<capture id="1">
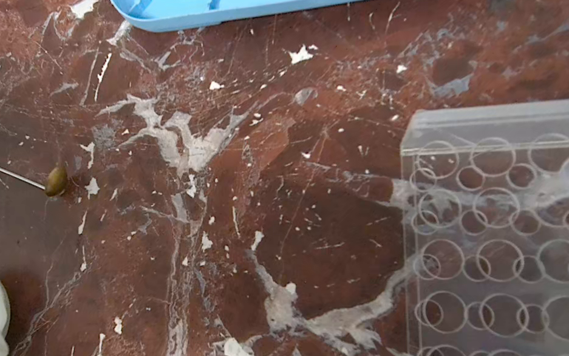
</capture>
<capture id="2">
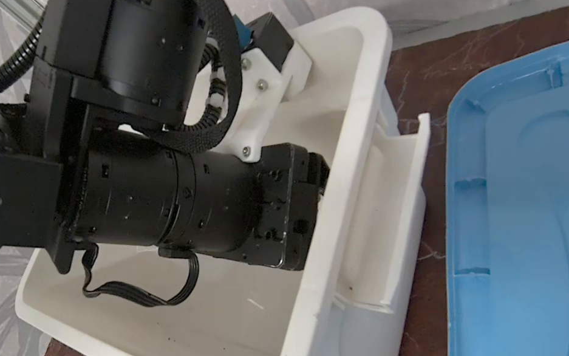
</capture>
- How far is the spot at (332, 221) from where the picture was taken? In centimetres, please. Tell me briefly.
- 20.6 centimeters.
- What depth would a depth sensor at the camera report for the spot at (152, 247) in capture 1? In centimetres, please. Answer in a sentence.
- The depth is 22.3 centimeters.
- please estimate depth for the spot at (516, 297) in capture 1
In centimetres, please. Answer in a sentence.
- I'd estimate 20.0 centimeters.
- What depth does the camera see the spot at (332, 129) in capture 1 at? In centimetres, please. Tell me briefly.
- Close to 23.1 centimeters.
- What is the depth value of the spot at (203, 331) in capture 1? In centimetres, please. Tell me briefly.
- 20.8 centimeters from the camera.
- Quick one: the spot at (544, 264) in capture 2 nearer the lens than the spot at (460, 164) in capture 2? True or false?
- true
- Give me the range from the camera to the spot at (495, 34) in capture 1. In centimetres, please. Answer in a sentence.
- It's about 23.6 centimeters away.
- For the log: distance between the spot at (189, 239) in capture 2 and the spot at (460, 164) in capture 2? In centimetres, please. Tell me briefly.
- approx 25.0 centimeters
